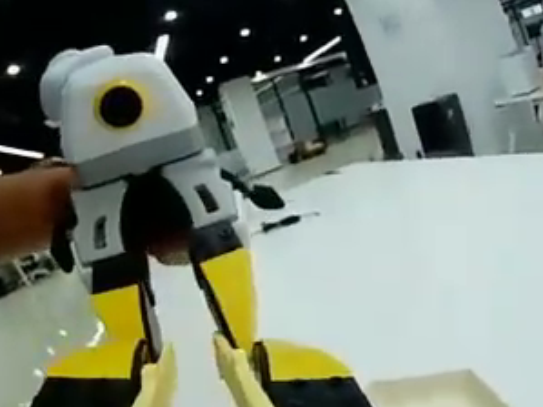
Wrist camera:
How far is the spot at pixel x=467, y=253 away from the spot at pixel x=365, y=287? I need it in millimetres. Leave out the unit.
213

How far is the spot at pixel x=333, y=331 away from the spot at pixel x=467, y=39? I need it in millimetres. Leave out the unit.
2888

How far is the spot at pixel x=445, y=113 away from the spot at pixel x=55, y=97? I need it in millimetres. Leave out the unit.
2945

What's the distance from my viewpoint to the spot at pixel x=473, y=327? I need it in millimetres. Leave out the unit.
468

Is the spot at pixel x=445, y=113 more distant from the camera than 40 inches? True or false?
True

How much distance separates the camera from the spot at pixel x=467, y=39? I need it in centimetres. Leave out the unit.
258.4

